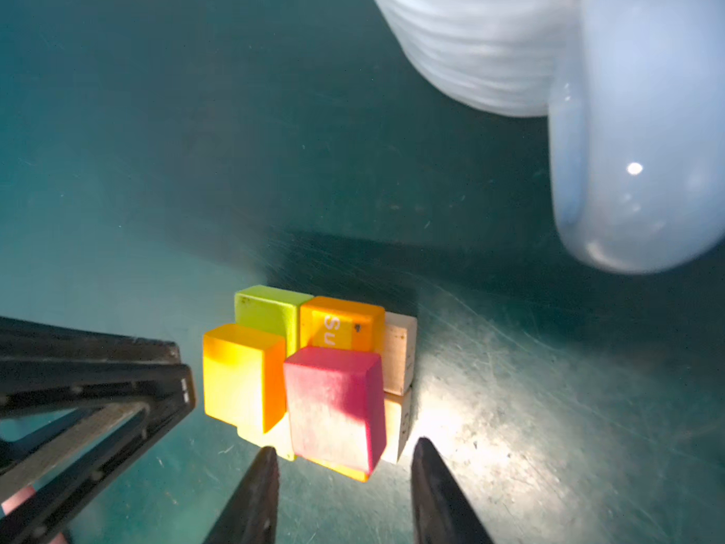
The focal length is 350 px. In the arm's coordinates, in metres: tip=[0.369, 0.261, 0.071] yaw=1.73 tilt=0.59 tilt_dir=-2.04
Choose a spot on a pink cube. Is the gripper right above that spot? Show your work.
Pink cube: pixel (333, 380)
Spot straight below the gripper: (353, 432)
Error right in the picture ~ -0.007 m
Error up in the picture ~ 0.014 m
Picture right, in the arm's axes = (cos(yaw), sin(yaw)) = (cos(1.73), sin(1.73)) = (-0.159, 0.987)
Picture up, in the arm's axes = (-sin(yaw), cos(yaw)) = (-0.987, -0.159)
Move = error right * picture right + error up * picture up = -0.007 * (-0.159, 0.987) + 0.014 * (-0.987, -0.159) = (-0.013, -0.009) m
Target = tip + move = (0.369, 0.261) + (-0.013, -0.009) = (0.356, 0.252) m
Length of the move = sqrt((-0.013)**2 + (-0.009)**2) = 0.016 m
Lined up (within 0.02 m)? 0.016 < 0.02, so yes
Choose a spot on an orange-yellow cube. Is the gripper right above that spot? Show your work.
Orange-yellow cube: pixel (243, 353)
Spot straight below the gripper: (353, 432)
Error right in the picture ~ -0.044 m
Error up in the picture ~ 0.015 m
Picture right, in the arm's axes = (cos(yaw), sin(yaw)) = (cos(1.73), sin(1.73)) = (-0.159, 0.987)
Picture up, in the arm's axes = (-sin(yaw), cos(yaw)) = (-0.987, -0.159)
Move = error right * picture right + error up * picture up = -0.044 * (-0.159, 0.987) + 0.015 * (-0.987, -0.159) = (-0.008, -0.046) m
Target = tip + move = (0.369, 0.261) + (-0.008, -0.046) = (0.361, 0.215) m
Length of the move = sqrt((-0.008)**2 + (-0.046)**2) = 0.047 m
Lined up (within 0.02 m)? 0.047 >= 0.02, so no
